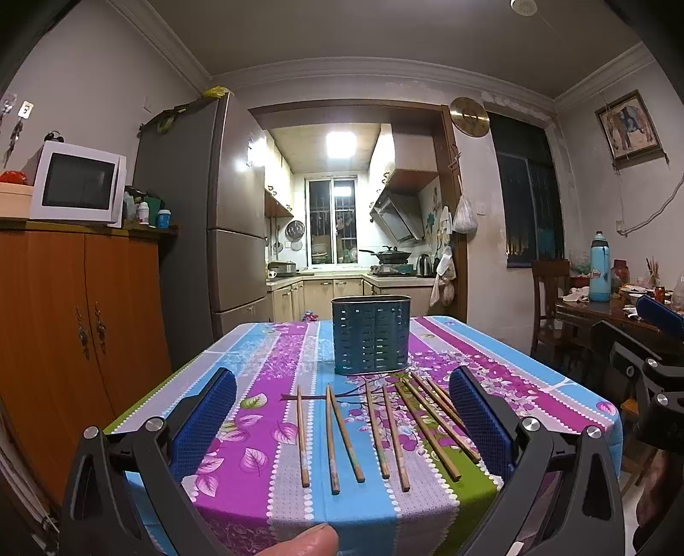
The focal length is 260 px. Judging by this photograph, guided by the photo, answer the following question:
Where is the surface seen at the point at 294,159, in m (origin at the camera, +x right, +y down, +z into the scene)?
(-0.598, -1.715, 3.096)

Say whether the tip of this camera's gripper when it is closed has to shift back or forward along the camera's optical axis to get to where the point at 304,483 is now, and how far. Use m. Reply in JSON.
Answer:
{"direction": "forward", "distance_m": 0.077}

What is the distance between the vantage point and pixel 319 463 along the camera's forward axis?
0.801ft

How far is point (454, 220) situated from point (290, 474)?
1722 mm

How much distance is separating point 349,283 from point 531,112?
9.661 ft

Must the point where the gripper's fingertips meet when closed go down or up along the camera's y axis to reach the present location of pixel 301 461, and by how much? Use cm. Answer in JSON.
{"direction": "down", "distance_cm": 15.3}

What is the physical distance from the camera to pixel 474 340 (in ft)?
2.075

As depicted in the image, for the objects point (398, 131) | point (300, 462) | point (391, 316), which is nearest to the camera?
point (300, 462)

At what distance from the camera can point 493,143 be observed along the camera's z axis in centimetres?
162.3

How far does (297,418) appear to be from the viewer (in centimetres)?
33.7

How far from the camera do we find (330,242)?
12.900 feet

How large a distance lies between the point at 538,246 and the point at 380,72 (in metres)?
1.905

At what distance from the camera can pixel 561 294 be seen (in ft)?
5.235

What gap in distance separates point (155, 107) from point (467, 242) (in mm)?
2241

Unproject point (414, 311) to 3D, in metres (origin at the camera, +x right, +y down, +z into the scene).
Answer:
(0.557, 0.155, 1.949)

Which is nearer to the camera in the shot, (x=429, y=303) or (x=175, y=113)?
(x=175, y=113)

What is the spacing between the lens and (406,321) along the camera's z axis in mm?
481

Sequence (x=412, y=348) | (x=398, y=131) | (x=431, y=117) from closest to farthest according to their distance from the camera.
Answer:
(x=412, y=348) < (x=431, y=117) < (x=398, y=131)

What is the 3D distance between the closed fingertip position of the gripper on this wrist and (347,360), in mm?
362

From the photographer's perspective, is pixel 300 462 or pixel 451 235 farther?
pixel 451 235

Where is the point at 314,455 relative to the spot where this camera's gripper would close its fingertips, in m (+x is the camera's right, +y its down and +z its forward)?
(-0.029, 0.153, 0.127)

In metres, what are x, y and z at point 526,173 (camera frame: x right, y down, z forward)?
(1.583, -1.006, 1.665)

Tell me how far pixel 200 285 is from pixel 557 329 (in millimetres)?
2368

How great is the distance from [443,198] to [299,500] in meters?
2.052

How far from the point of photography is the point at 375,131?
95.00 inches

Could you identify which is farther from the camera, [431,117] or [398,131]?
[398,131]

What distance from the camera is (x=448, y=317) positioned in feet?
2.963
